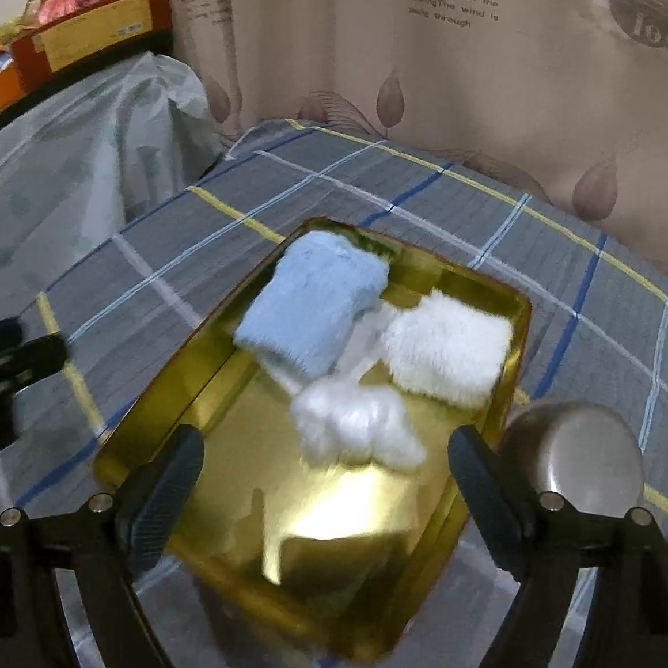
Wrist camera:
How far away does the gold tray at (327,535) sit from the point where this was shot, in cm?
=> Approximately 17.5 cm.
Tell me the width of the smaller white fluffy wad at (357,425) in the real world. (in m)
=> Approximately 0.043 m.
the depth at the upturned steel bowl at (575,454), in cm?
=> Approximately 15.2 cm.
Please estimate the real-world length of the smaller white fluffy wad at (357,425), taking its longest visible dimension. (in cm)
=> Approximately 6.4 cm.
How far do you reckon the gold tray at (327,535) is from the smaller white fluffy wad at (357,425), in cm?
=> Approximately 6.7 cm.
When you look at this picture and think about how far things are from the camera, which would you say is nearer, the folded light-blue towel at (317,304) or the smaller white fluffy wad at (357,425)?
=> The smaller white fluffy wad.
